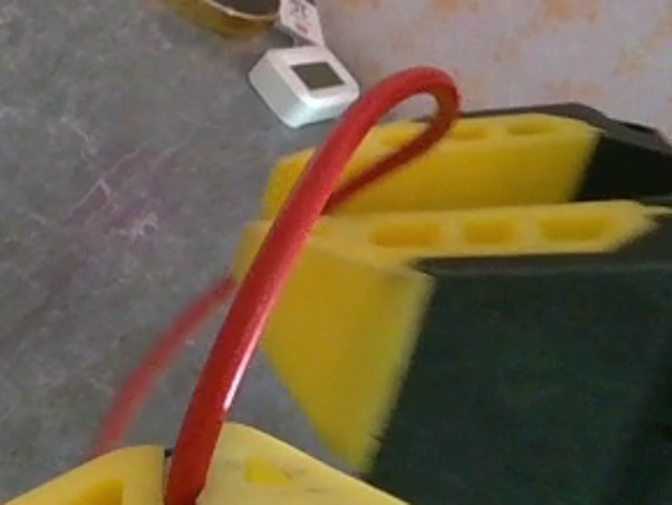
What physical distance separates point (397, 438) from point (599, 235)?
0.041 m

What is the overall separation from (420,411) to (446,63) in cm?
70.4

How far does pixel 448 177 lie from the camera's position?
0.586 ft

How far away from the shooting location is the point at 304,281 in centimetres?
14.3

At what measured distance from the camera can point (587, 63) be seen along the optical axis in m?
0.752

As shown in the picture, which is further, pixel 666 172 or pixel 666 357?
pixel 666 172

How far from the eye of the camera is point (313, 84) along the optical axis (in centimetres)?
65.1

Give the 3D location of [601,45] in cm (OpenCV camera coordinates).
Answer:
(20.7, -16.4, 74.5)

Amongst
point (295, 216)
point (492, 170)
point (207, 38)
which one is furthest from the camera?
point (207, 38)

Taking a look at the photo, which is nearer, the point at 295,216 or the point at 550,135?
the point at 295,216

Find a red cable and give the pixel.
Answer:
[253,288]

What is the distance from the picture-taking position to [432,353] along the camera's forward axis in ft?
0.431

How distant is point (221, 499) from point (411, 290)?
0.056m

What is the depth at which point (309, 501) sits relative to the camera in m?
0.079

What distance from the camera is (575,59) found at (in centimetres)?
75.5

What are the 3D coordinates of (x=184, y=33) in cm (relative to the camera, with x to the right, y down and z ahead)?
(-10.6, -15.4, 62.4)

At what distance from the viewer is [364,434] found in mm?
138

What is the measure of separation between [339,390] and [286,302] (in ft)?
0.054
